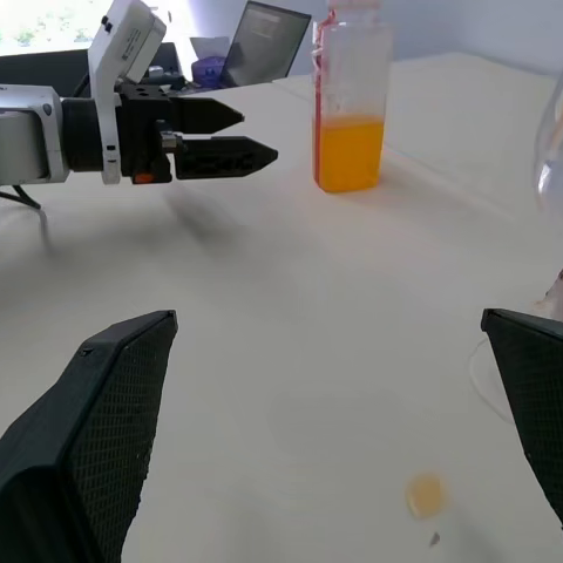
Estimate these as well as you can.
The small orange drop @ (426, 494) is approximately 1.6 centimetres in width.
Along the camera's viewing axis, the small orange drop @ (426, 494) is 18.9 centimetres out.
